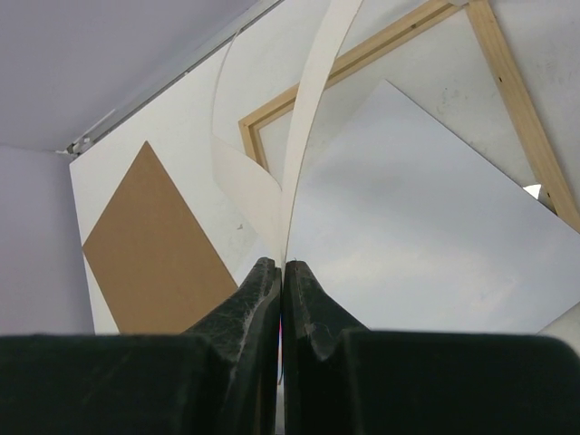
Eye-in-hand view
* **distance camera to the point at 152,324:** 70.2 cm
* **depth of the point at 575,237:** 35.2 cm
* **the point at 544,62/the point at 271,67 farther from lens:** the point at 271,67
